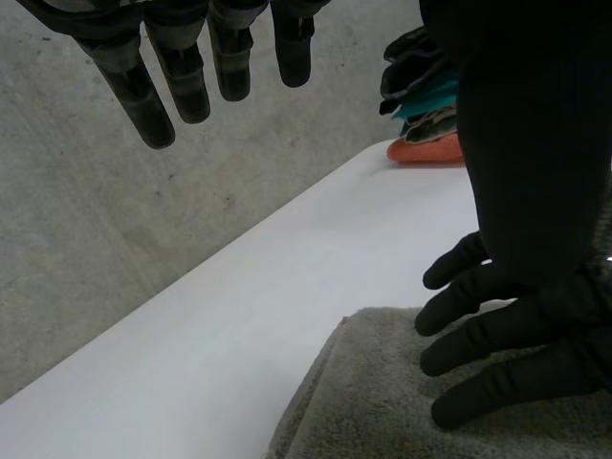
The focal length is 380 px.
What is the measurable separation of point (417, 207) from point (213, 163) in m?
0.400

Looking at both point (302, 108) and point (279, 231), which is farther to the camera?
point (302, 108)

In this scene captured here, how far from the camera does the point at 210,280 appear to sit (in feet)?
2.009

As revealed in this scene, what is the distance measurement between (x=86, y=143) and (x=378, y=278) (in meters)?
0.500

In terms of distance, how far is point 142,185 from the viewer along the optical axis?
645 millimetres

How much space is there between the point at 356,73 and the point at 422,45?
1.296ft

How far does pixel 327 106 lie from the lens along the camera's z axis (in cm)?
88.6

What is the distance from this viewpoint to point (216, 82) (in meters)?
0.710

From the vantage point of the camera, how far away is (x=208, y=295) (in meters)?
0.561

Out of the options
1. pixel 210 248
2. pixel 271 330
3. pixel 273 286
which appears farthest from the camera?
pixel 210 248

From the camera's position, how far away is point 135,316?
62.5 centimetres

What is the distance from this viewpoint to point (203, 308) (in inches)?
20.94

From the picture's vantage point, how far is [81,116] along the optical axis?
0.584 metres

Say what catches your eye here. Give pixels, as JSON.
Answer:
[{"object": "towel", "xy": [373, 403]}]

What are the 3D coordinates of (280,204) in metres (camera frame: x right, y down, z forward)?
(-0.057, -0.062, 0.821)

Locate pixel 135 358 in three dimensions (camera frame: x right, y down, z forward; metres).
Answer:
(-0.225, 0.164, 0.489)

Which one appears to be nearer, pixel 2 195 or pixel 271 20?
pixel 2 195

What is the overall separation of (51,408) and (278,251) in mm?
361
